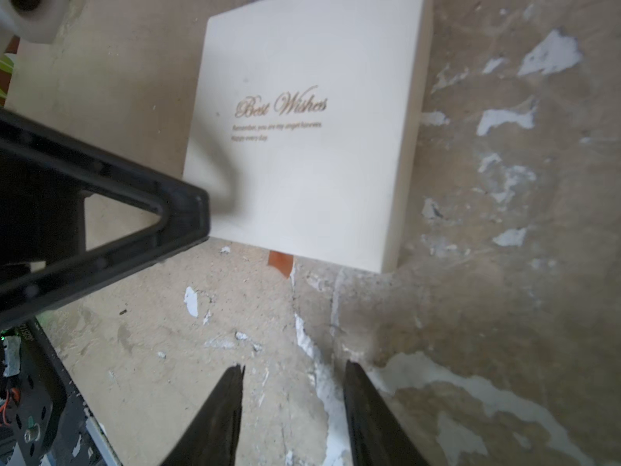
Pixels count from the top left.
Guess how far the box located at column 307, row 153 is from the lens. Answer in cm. Approximately 9.0cm.
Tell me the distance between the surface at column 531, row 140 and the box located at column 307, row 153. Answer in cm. roughly 7.7cm
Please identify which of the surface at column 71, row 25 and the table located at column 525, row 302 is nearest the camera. It's the table located at column 525, row 302.
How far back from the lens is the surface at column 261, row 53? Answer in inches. About 4.0in.
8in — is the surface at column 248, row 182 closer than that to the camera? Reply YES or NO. YES
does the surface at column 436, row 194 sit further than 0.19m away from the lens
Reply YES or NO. NO
